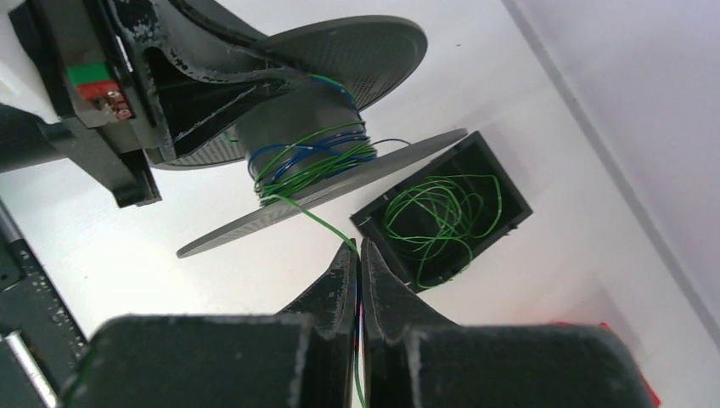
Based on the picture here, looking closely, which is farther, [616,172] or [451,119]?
[616,172]

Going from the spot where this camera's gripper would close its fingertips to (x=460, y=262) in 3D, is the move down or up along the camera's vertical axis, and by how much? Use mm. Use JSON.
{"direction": "down", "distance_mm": 49}

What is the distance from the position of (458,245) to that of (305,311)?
0.407 meters

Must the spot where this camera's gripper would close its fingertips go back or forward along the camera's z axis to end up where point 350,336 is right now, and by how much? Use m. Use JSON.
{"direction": "back", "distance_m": 0.090}

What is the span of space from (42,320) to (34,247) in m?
0.082

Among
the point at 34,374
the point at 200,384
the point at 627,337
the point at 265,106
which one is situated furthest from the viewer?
the point at 627,337

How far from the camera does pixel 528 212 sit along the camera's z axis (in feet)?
1.425

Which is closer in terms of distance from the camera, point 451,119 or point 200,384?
point 200,384

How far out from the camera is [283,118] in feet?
0.693

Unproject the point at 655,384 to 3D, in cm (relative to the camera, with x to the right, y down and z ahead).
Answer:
(42.4, 26.2, 52.6)

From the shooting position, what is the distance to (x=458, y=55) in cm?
53.1

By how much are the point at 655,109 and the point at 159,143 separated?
577 mm

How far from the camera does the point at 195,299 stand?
0.436m

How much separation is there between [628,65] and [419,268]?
1.248ft

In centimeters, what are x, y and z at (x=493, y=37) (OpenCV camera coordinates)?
(19.5, -24.8, 54.4)

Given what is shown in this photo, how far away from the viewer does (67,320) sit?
0.409 meters

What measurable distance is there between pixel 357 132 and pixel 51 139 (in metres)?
0.161

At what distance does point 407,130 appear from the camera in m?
0.505

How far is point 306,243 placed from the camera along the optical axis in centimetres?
46.5

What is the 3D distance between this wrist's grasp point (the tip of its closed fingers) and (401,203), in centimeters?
31.8

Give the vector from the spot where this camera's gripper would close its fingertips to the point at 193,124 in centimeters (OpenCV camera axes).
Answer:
(-7.1, -5.1, 0.7)

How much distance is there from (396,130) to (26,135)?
0.429 m

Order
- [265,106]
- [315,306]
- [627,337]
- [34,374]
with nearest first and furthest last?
[315,306], [265,106], [34,374], [627,337]

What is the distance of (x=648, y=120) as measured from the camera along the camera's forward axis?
0.489 metres

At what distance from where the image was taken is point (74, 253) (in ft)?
1.374

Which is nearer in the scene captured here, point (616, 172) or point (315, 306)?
point (315, 306)

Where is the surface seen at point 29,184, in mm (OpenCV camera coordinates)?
(-386, -23, 419)
